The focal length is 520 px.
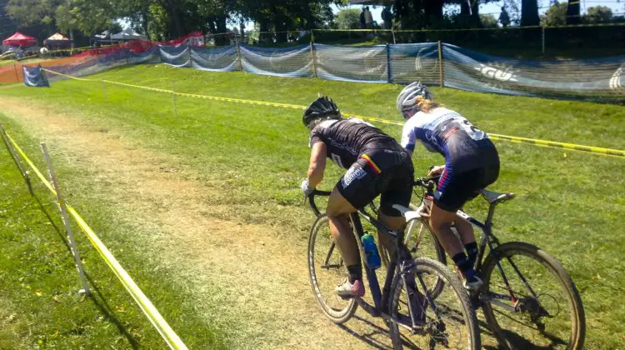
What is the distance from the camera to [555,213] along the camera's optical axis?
23.9 feet

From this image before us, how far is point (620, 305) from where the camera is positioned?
4867 millimetres

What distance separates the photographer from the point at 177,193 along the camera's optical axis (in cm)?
902

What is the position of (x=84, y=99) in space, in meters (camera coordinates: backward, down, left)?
(-23.41, -3.42, 10.34)

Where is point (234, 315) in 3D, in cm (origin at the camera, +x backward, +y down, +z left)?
(-506, 138, 76)

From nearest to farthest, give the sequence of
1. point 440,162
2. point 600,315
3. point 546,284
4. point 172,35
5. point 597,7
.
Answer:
1. point 546,284
2. point 600,315
3. point 440,162
4. point 597,7
5. point 172,35

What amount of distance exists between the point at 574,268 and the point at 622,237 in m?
1.23

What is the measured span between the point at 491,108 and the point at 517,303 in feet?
40.2

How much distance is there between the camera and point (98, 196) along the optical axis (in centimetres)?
891

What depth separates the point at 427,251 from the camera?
220 inches

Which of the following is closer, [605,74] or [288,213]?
[288,213]

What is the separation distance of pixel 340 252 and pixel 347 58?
60.0ft

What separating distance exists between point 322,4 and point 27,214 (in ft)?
163

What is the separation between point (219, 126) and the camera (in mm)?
14883

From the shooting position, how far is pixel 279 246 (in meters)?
6.74

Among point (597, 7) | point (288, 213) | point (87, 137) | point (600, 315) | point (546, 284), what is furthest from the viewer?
point (597, 7)

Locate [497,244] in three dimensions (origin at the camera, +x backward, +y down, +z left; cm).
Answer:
(-412, 56, -148)

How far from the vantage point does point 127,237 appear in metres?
7.04

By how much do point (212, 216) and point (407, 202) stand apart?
4.27m

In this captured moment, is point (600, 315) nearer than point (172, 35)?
Yes

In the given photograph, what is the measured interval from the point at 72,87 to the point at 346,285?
3008 cm

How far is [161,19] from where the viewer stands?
197 ft

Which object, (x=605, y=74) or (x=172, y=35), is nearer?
(x=605, y=74)
